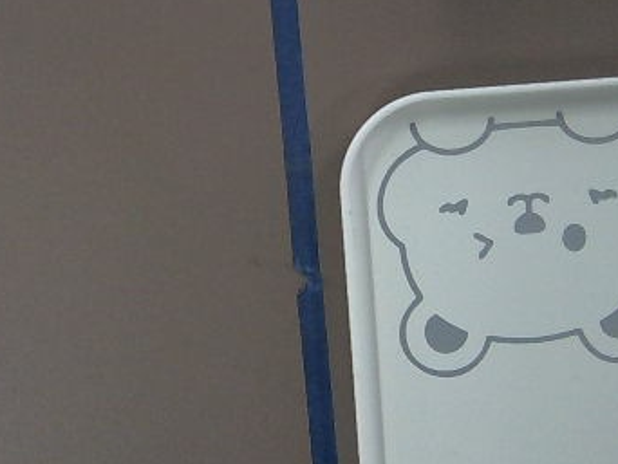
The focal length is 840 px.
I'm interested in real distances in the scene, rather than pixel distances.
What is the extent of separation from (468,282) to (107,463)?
0.158 meters

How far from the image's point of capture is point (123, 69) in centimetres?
30.9

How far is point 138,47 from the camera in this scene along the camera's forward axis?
308 mm

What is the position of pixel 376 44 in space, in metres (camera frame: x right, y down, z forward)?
(0.025, -0.071, 0.315)

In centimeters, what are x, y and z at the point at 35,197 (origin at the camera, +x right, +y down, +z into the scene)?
(-10.5, -1.3, 31.4)

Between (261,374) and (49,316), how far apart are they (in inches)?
3.36

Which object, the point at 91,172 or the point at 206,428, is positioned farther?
the point at 206,428

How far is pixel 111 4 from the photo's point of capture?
0.304 metres

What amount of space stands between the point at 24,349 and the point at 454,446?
17.1 cm

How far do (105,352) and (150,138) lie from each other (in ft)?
0.282

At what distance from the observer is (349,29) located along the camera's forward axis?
31.3 centimetres

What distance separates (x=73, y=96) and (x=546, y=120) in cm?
17.9

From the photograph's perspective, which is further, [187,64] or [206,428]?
[206,428]

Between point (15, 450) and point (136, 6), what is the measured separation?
0.180 m

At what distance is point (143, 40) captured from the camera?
30.7 centimetres

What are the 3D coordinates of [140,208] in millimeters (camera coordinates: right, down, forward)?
(-65, -9, 318)

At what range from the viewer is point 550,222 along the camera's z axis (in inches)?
12.95

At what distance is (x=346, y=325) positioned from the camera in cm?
33.1

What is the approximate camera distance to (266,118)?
316mm

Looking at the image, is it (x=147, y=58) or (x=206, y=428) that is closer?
(x=147, y=58)

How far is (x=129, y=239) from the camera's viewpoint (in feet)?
1.049
